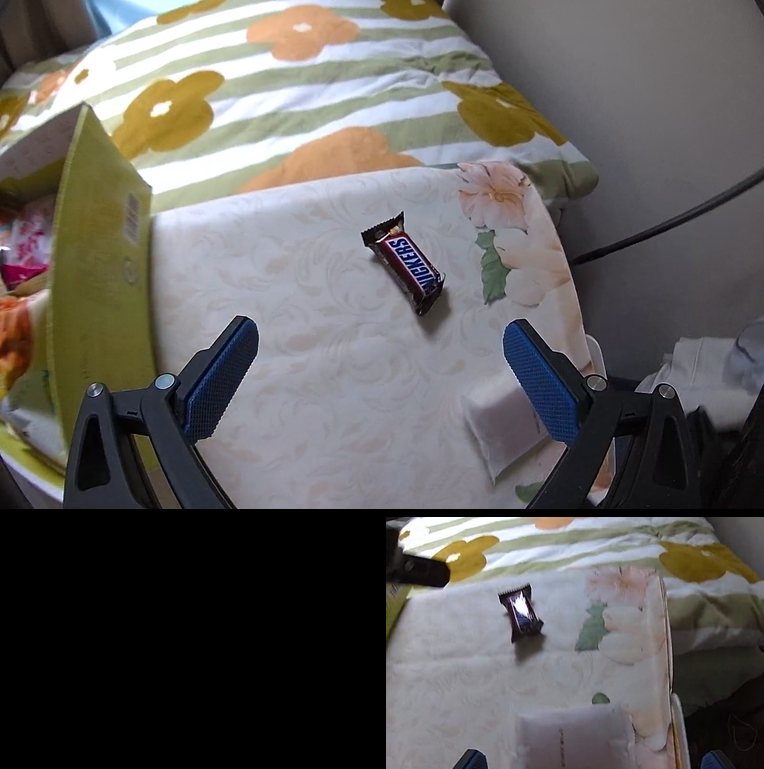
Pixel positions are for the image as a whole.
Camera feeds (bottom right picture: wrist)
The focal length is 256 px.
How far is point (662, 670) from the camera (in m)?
0.23
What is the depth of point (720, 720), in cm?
61.0
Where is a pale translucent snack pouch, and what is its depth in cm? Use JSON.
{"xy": [574, 754], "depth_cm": 17.4}
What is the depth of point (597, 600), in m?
0.28
